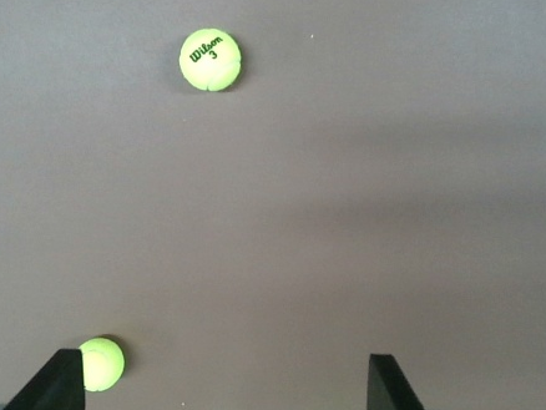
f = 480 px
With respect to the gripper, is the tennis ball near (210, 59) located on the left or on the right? left
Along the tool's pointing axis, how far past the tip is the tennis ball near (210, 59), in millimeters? 373
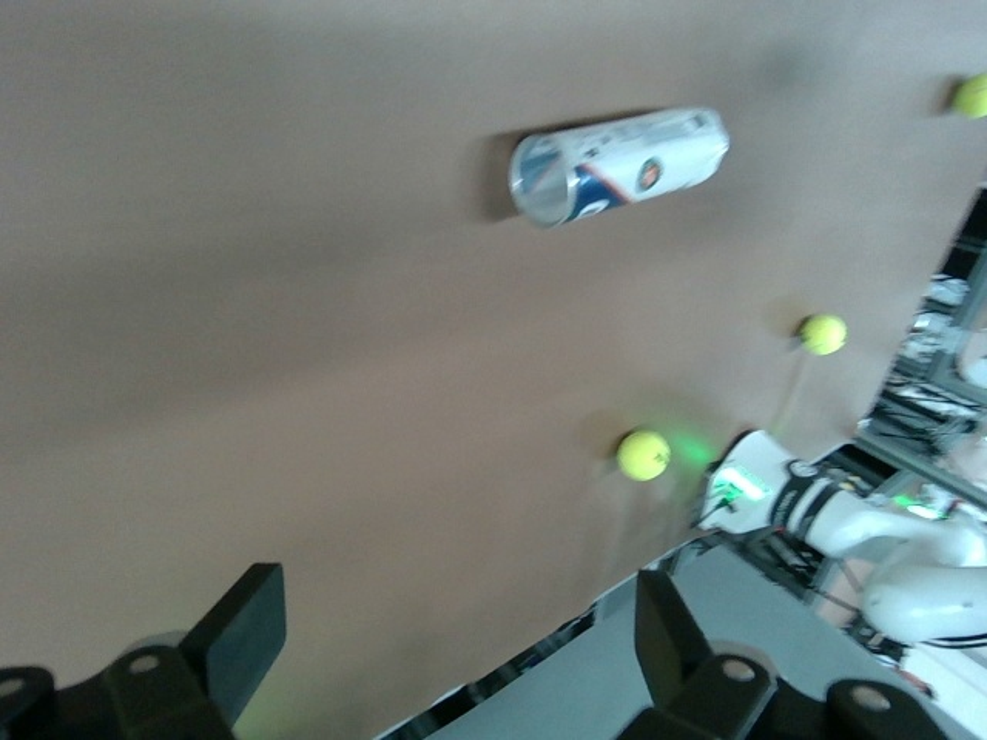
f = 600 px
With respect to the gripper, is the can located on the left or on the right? right
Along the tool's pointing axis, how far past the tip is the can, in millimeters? 330
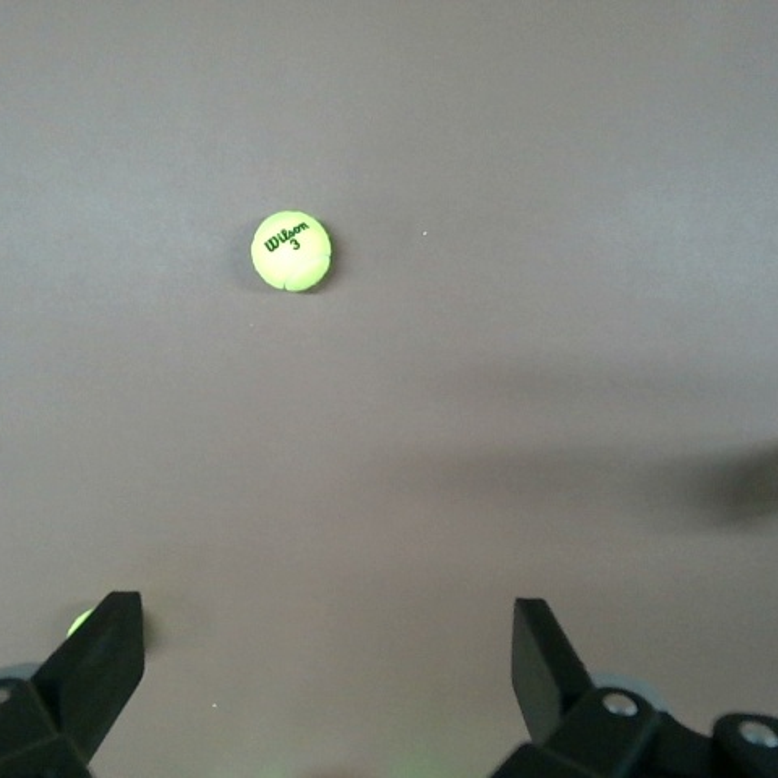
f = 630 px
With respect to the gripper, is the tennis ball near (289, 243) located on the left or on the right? left
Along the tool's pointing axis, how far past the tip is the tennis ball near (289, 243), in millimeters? 374
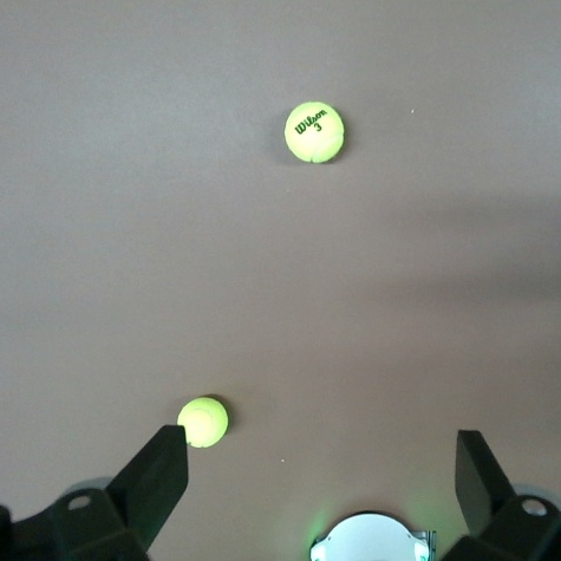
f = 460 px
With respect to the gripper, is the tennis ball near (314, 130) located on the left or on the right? left
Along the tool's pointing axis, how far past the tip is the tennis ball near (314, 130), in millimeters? 365
